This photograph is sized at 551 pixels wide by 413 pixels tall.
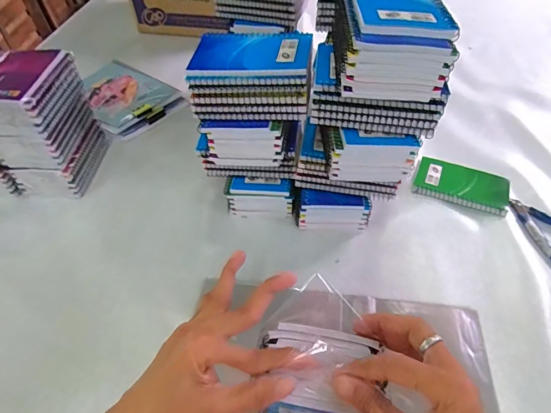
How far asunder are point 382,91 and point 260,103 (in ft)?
0.43

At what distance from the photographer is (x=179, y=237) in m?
0.54

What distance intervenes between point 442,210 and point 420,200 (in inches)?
1.33

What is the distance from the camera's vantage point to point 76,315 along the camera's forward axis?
465 mm

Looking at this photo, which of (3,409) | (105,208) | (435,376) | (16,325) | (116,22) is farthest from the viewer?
(116,22)

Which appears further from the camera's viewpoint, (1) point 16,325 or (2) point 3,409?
(1) point 16,325

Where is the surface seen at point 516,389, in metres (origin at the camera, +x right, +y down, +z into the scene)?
(0.243, 0.184, 0.387)

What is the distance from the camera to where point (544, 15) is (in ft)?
3.13

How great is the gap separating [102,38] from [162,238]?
0.81 metres

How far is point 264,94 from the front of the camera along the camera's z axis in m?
0.41

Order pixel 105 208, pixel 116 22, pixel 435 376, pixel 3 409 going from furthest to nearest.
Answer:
pixel 116 22, pixel 105 208, pixel 3 409, pixel 435 376

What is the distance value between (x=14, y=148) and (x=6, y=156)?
0.02 m

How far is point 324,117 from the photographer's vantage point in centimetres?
40.9

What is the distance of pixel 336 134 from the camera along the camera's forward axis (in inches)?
16.61

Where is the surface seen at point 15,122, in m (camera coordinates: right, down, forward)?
(-0.345, -0.112, 0.512)

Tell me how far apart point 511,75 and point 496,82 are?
63mm

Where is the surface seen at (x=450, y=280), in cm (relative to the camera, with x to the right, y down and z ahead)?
(21.8, 9.2, 48.1)

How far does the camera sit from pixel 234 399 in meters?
0.26

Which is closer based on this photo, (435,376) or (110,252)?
(435,376)

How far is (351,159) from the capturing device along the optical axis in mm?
422

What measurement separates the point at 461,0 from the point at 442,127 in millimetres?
513

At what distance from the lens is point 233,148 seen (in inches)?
18.27

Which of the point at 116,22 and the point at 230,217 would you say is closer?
the point at 230,217
